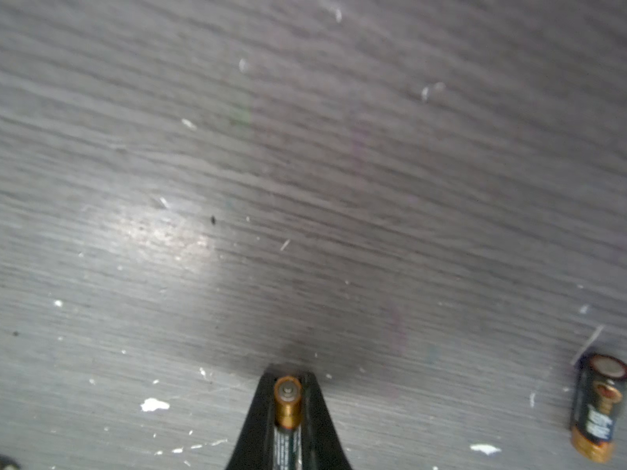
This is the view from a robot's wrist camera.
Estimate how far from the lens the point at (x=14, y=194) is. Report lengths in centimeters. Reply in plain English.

The point at (x=14, y=194) is at a depth of 6.1 cm.

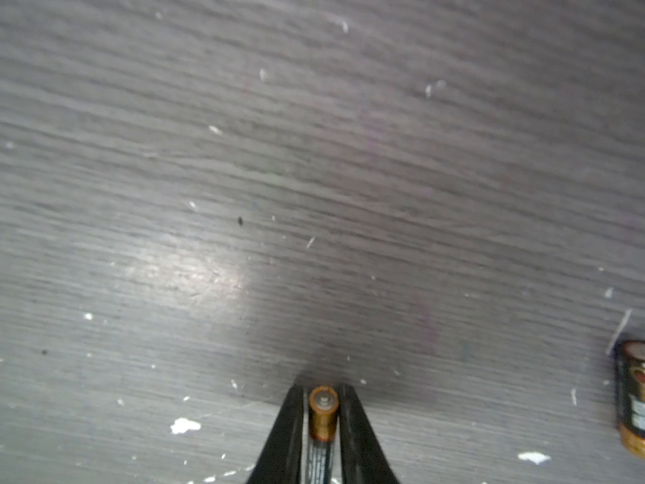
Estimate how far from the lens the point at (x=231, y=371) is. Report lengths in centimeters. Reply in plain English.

The point at (x=231, y=371) is at a depth of 9.2 cm.

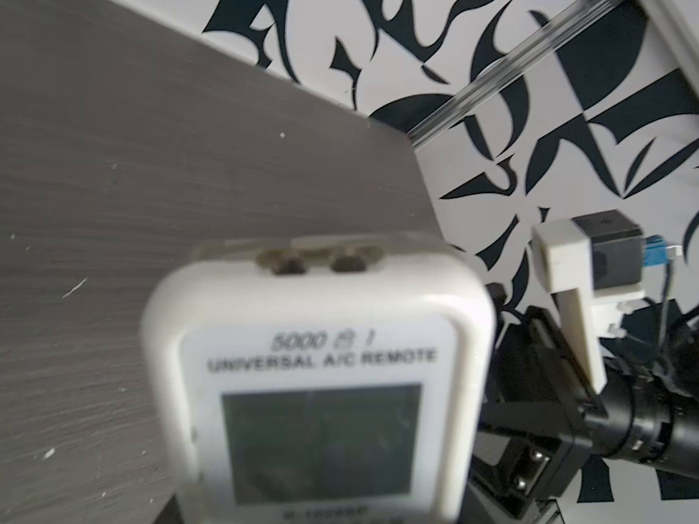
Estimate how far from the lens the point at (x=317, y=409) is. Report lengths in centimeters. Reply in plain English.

The point at (x=317, y=409) is at a depth of 6.1 cm.

